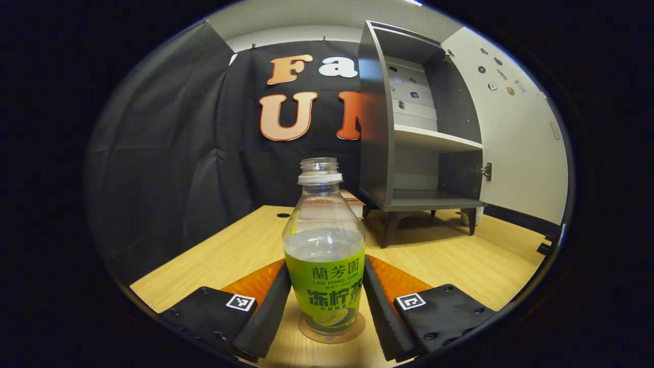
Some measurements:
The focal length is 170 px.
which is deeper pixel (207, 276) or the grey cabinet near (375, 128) The grey cabinet near (375, 128).
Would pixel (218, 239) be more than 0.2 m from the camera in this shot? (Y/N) Y.
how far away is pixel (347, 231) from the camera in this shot 10.2 cm.
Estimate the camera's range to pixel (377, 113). 39.8 cm.
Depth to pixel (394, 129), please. 32.7 cm.
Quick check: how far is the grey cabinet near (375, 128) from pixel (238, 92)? 83.5 cm.
